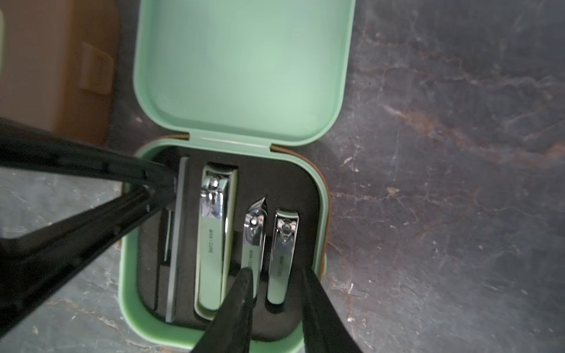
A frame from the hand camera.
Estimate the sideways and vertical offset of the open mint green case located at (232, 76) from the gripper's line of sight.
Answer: left 1.1 in, up 3.3 in
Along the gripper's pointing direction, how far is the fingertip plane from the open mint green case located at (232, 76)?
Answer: ~2.5 in
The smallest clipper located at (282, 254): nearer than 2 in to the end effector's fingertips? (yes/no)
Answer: yes
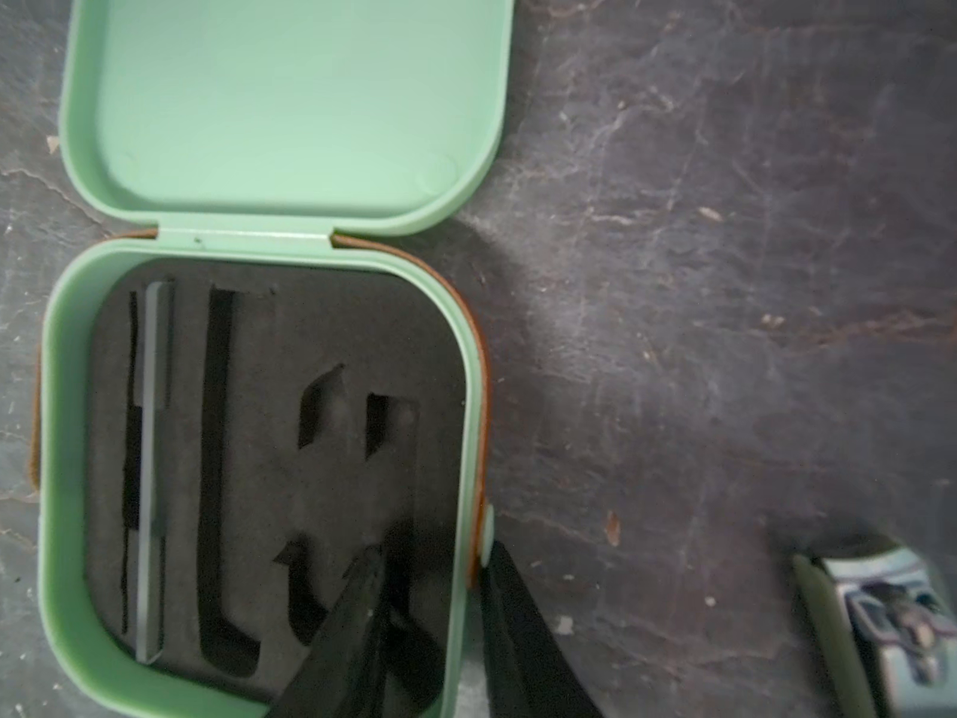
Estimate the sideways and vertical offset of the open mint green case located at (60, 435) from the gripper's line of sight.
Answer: left 3.8 in, up 1.0 in
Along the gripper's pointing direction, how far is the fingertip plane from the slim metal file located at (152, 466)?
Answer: ~0.5 in
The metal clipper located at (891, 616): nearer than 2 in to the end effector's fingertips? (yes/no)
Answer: no
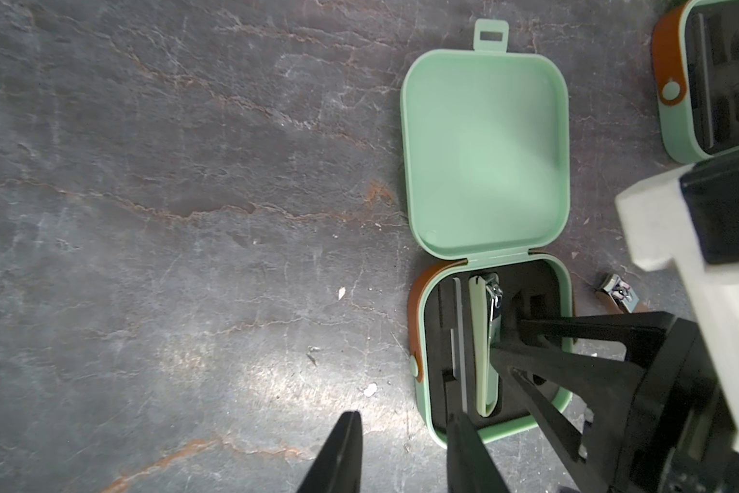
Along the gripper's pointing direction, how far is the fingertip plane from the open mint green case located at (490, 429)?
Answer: ~3.0 in
